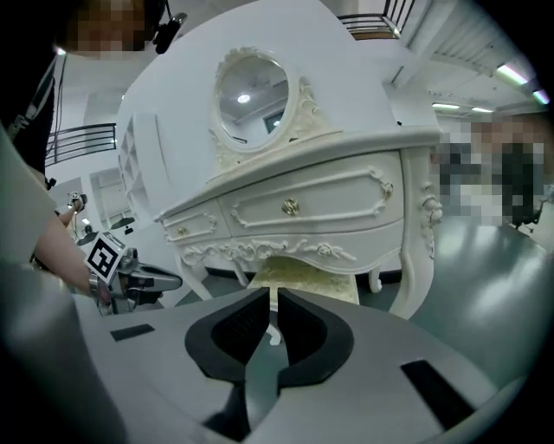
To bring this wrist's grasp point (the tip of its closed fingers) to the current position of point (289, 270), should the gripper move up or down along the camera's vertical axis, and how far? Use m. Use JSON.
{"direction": "down", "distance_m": 0.111}

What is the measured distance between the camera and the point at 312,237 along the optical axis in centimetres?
24.2

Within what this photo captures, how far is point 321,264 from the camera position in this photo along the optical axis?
256 mm

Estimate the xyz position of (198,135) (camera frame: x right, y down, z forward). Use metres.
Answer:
(-0.528, -0.574, 0.705)

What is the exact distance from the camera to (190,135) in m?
0.728

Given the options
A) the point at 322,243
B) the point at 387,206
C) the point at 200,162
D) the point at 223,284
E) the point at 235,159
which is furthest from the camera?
the point at 223,284

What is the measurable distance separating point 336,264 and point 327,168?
17.9 centimetres

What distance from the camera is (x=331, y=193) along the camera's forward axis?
198 mm

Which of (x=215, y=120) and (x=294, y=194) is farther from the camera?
(x=215, y=120)

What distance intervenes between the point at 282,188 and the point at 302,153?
72mm

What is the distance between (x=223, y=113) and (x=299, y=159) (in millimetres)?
764

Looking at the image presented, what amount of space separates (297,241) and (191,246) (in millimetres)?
403

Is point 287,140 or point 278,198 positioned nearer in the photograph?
point 278,198

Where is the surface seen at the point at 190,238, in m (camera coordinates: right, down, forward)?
(-0.311, 0.063, 0.417)

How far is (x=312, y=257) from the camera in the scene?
25.9cm

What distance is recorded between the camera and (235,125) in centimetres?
61.4

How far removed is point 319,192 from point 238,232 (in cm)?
23.4

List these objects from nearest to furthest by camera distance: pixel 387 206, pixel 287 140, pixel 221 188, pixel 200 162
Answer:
pixel 387 206
pixel 221 188
pixel 287 140
pixel 200 162

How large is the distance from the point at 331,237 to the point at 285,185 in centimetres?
12.5

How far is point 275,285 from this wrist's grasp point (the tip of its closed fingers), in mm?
311

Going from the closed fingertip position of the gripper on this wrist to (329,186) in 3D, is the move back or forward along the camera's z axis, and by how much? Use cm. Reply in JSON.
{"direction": "forward", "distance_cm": 8.9}

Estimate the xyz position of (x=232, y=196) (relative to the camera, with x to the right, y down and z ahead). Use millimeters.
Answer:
(-108, -60, 299)

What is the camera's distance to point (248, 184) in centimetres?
26.3

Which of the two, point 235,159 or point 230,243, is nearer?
point 230,243

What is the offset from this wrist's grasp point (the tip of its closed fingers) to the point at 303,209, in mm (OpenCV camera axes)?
(53, -74, 122)

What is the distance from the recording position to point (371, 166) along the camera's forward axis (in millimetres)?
163

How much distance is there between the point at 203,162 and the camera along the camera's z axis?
0.759m
